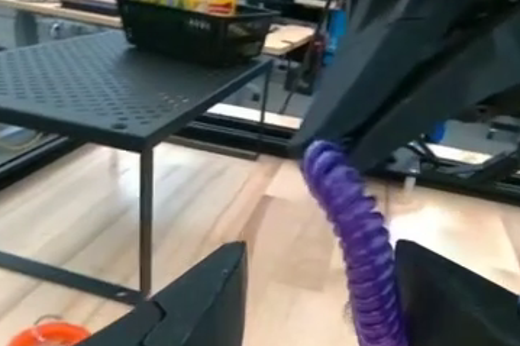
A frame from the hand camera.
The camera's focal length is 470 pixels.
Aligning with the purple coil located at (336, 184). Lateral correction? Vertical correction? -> Approximately 0.1 centimetres to the right and 2.2 centimetres up.
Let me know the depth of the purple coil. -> 9.7 centimetres.
